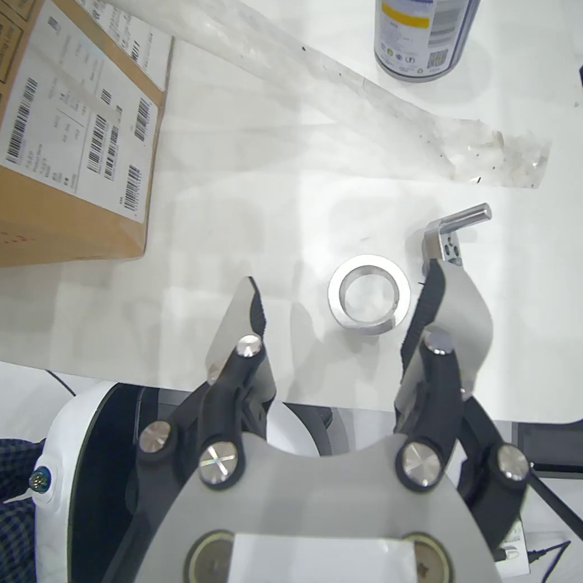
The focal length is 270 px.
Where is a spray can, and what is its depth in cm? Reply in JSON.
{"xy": [421, 30], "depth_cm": 14.8}
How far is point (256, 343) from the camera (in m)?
0.088
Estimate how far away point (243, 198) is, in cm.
19.7
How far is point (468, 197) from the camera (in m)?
0.173
